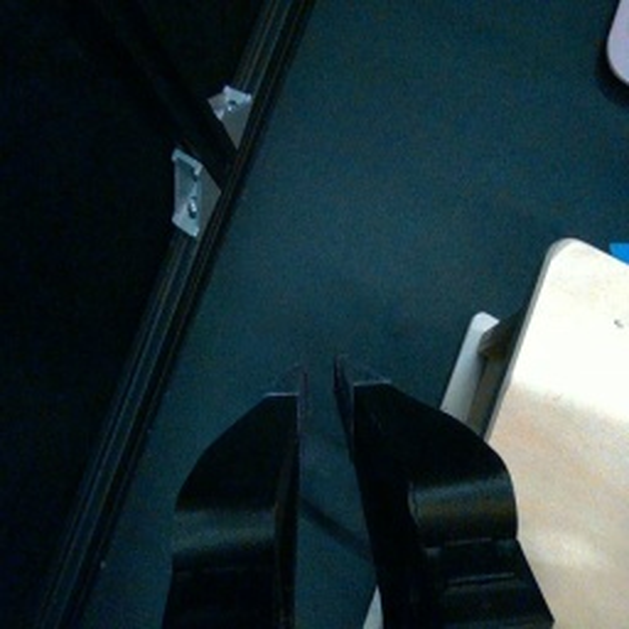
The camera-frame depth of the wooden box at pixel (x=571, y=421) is 11.4 cm.
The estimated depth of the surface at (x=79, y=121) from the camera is 16.6 cm.
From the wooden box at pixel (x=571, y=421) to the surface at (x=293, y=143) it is 20.0 cm.
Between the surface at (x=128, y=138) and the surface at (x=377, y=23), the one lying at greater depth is the surface at (x=377, y=23).
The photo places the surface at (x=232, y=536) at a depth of 6.9 cm.
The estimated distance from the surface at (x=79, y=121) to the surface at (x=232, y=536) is 16.1 cm.
